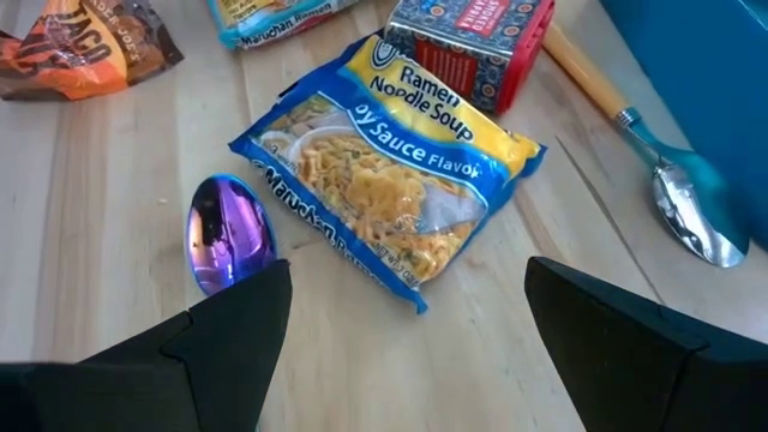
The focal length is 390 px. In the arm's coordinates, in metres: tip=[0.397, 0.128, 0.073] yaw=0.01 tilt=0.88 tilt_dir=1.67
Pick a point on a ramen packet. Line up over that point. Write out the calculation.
Ramen packet: at (396, 168)
Where the gripper would land: (424, 341)
Error right in the picture ≈ -0.009 m
Error up in the picture ≈ 0.073 m
Picture right, in the arm's axes = (cos(yaw), sin(yaw)) = (cos(0.01), sin(0.01)) = (1.000, 0.010)
Picture up, in the arm's axes = (-sin(yaw), cos(yaw)) = (-0.010, 1.000)
Move = error right × picture right + error up × picture up = -0.009 × (1.000, 0.010) + 0.073 × (-0.010, 1.000) = (-0.010, 0.073) m
New position = tip + move = (0.397, 0.128) + (-0.010, 0.073) = (0.387, 0.201) m
Distance to move = √((-0.010)² + 0.073²) = 0.074 m
Already lined up (within 0.02 m)? 0.074 ≥ 0.02, so no
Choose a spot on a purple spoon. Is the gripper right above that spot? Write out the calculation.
Purple spoon: at (231, 238)
Where the gripper would land: (424, 341)
Error right in the picture ≈ -0.088 m
Error up in the picture ≈ 0.043 m
Picture right, in the arm's axes = (cos(yaw), sin(yaw)) = (cos(0.01), sin(0.01)) = (1.000, 0.010)
Picture up, in the arm's axes = (-sin(yaw), cos(yaw)) = (-0.010, 1.000)
Move = error right × picture right + error up × picture up = -0.088 × (1.000, 0.010) + 0.043 × (-0.010, 1.000) = (-0.088, 0.042) m
New position = tip + move = (0.397, 0.128) + (-0.088, 0.042) = (0.309, 0.170) m
Distance to move = √((-0.088)² + 0.042²) = 0.098 m
Lined up (within 0.02 m)? 0.098 ≥ 0.02, so no
